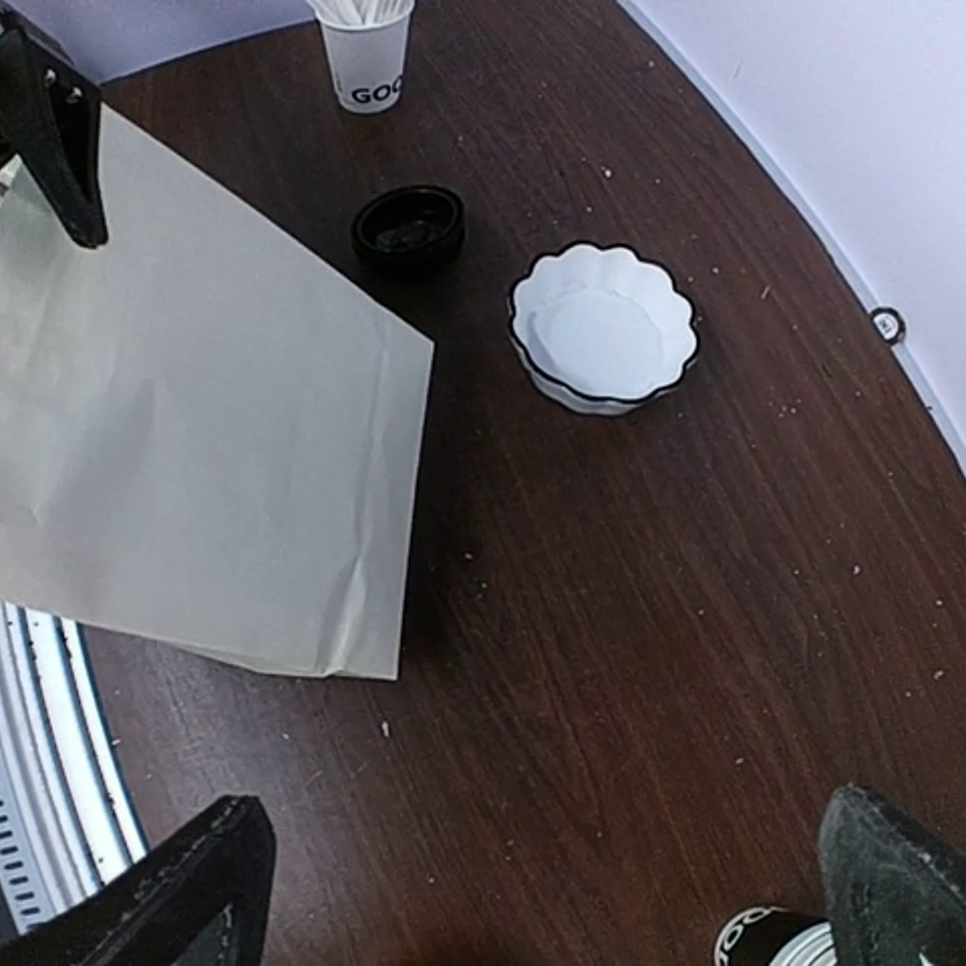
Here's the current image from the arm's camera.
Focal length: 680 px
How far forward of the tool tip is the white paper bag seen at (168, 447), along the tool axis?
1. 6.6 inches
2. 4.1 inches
1.
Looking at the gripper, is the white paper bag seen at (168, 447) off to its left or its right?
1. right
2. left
2.
